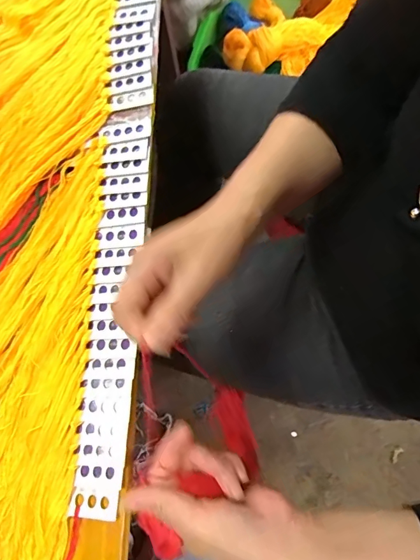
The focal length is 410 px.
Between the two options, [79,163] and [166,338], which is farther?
[79,163]

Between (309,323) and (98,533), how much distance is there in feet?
1.064

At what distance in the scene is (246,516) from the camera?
275mm

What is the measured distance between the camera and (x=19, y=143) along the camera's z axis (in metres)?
0.465

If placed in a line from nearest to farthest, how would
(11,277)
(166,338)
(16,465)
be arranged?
(166,338), (16,465), (11,277)

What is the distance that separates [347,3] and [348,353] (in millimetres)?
1045

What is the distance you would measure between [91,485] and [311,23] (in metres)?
1.170

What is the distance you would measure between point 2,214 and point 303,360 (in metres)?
0.388

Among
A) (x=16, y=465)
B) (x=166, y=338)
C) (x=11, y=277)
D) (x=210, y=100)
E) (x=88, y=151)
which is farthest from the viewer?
(x=210, y=100)

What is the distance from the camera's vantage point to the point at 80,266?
43.2 centimetres

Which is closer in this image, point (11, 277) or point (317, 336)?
point (11, 277)

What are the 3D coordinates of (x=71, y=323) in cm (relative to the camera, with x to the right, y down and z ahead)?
(-14.7, 4.7, 41.8)

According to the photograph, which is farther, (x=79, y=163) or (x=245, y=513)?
(x=79, y=163)

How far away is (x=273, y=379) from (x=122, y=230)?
256 mm

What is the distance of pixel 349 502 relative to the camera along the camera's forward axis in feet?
3.123

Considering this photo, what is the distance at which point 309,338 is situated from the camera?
49.2cm

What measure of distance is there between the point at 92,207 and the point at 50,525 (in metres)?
0.331

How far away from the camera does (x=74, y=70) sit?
0.495 meters

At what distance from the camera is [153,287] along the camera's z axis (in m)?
0.276

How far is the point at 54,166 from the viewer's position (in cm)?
46.7

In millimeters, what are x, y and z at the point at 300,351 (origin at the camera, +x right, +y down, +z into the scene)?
(107, 86, 493)

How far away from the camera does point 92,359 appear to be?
1.356ft

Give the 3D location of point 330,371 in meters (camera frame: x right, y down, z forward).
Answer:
(0.141, 0.109, 0.487)
